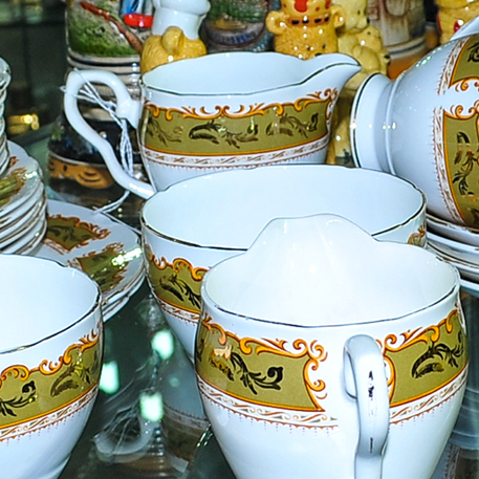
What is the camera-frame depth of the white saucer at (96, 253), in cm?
95.4
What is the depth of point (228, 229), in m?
0.806
